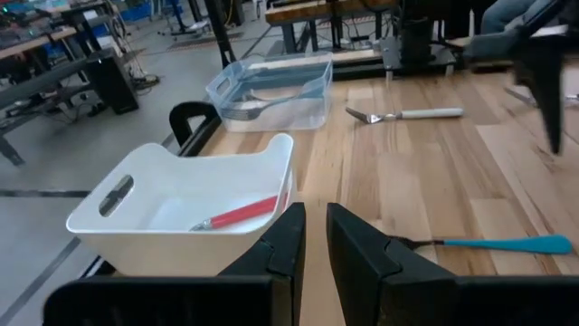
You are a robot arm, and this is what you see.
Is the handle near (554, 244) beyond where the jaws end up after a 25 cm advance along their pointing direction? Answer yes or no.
No
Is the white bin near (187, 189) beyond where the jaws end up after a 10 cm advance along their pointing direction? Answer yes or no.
Yes
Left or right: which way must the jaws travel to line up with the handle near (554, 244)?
Right
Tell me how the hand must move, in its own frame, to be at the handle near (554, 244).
21.1 cm right / 9.0 cm down / 11.1 cm forward
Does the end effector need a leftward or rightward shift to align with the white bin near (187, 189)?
Left
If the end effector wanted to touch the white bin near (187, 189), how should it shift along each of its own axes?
14.4 cm left / 10.2 cm down / 24.6 cm forward
